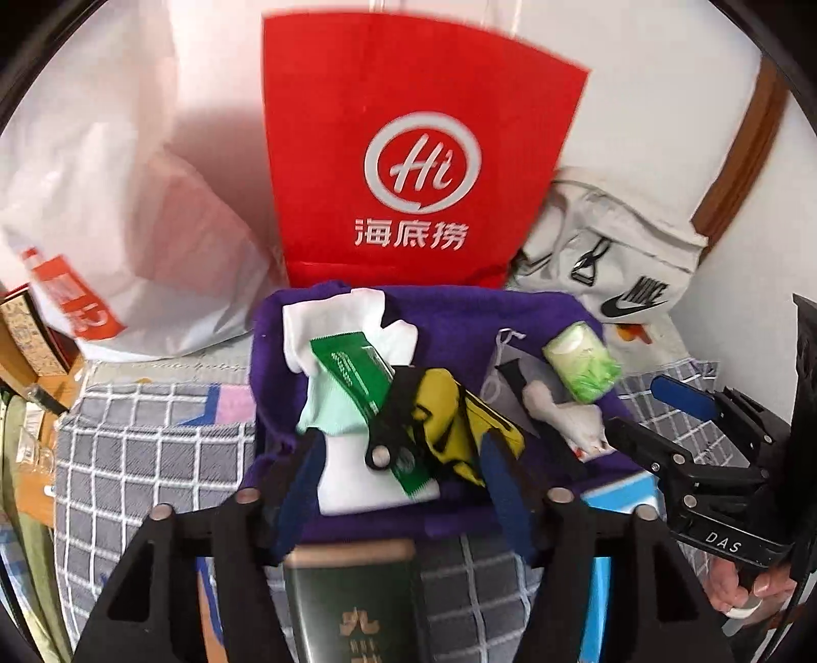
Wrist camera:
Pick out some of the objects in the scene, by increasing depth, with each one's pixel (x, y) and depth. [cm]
1. white cloth: [346, 485], 18.1 cm
2. red paper bag: [403, 149], 18.6 cm
3. yellow black pouch: [441, 419], 19.6 cm
4. green packet: [351, 359], 22.0 cm
5. green packet: [580, 358], 27.6 cm
6. white nike bag: [596, 239], 28.1 cm
7. purple fabric basket: [458, 327], 31.3 cm

